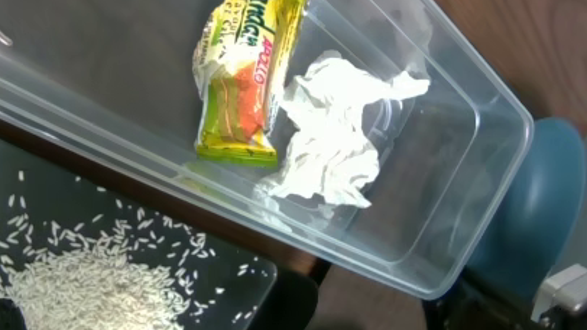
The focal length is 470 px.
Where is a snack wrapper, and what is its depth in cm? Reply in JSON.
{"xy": [249, 38], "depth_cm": 24.8}
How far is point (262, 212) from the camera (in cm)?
32.3
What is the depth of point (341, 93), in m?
0.296
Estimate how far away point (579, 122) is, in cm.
53.3
